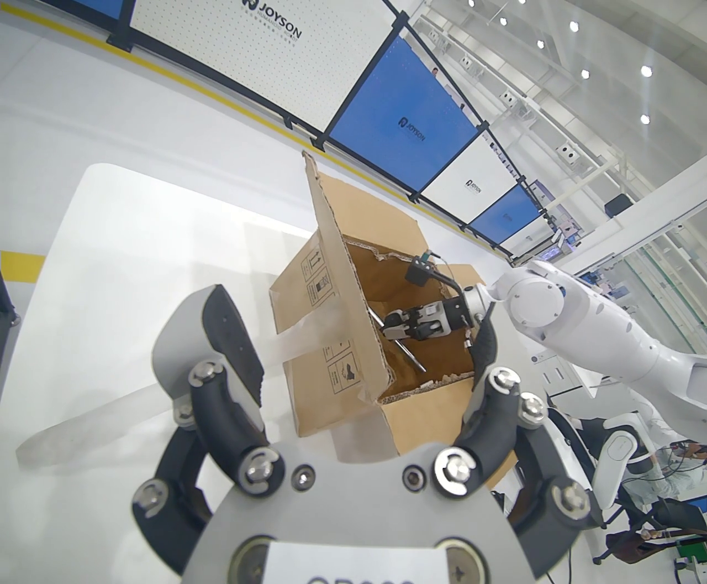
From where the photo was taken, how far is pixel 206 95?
5.532 ft

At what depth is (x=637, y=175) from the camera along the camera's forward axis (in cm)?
441.1

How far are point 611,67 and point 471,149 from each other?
3758mm

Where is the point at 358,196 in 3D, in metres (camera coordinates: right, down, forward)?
(-0.002, -0.167, 0.458)

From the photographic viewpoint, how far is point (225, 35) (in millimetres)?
1569

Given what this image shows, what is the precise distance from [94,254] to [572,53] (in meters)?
7.053

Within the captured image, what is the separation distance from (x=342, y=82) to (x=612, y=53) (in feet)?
16.353

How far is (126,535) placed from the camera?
0.680 feet

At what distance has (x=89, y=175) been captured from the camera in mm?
351

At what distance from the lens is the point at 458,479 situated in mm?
56

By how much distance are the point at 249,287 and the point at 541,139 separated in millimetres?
6601

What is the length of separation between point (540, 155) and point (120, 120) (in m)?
6.351

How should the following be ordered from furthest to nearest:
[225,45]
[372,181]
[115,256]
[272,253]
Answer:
[372,181]
[225,45]
[272,253]
[115,256]

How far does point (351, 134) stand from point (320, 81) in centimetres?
51.8

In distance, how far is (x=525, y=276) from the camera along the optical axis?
395mm

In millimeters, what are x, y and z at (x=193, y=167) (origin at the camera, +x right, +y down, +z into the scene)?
(-840, -630, 1295)

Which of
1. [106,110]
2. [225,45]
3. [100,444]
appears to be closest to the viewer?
[100,444]

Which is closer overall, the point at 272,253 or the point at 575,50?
the point at 272,253

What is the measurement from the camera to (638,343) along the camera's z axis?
0.353 m

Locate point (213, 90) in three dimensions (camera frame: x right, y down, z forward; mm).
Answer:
(-1028, -1416, 1766)

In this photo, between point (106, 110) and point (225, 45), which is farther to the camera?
point (225, 45)

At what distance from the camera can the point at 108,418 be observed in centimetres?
24.3

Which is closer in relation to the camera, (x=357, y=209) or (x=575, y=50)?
(x=357, y=209)
